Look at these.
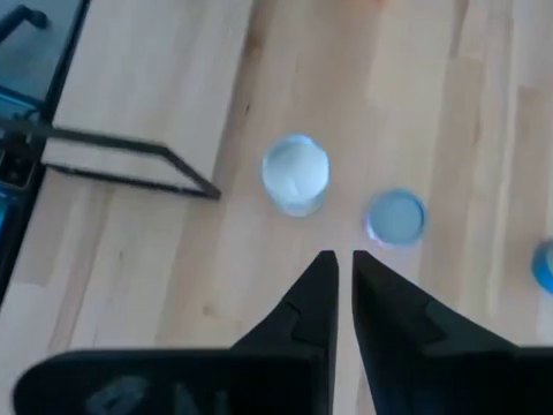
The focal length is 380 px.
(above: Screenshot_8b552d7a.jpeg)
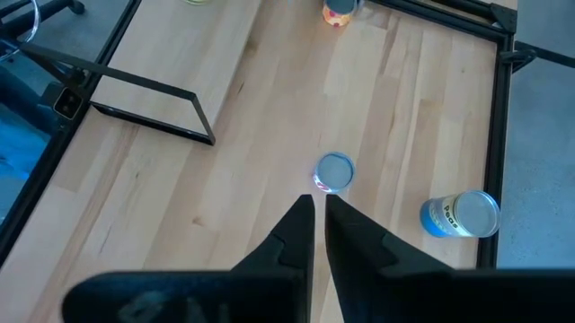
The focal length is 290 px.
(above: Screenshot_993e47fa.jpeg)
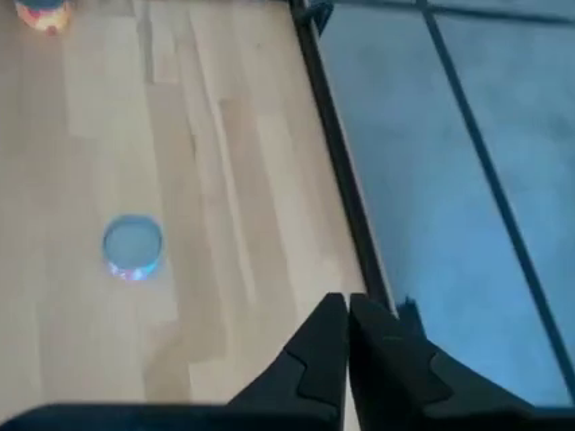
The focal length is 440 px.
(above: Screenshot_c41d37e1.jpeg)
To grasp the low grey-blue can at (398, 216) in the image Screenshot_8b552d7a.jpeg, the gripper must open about 6.6 centimeters.
